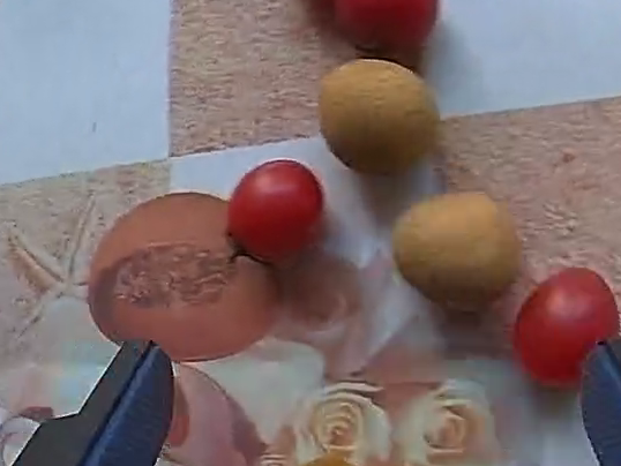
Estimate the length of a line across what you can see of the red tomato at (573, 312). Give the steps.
Physical size ~ 2.4 cm
Opposite edges: (527, 370), (602, 278)
Size in the image = sqrt((602 - 527)**2 + (370 - 278)**2) = 119 px
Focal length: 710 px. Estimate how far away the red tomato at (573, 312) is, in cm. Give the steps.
Distance = focal length * physical size / size in the image = 710 * 2.4 / 119 = 14.3 cm
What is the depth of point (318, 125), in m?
0.17
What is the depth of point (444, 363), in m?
0.15
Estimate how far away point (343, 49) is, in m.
0.17
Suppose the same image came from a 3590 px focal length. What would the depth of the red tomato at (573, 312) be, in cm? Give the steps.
Distance = focal length * physical size / size in the image = 3590 * 2.4 / 119 = 72.4 cm
